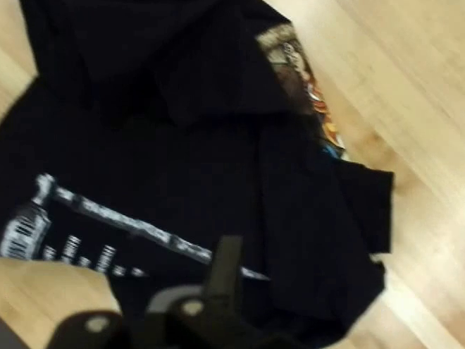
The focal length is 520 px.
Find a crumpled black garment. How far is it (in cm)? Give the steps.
Position in the image: (177, 139)
Edges: (25, 92), (392, 197)
Apparent size = √((392 - 25)² + (197 - 92)²) = 382 px
Real size ≈ 35.4 cm
Depth = focal length · real size / apparent size = 520 · 35.4 / 382 = 48.2 cm
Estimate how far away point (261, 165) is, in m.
0.440
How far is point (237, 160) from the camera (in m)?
0.448
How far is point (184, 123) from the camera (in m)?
0.440
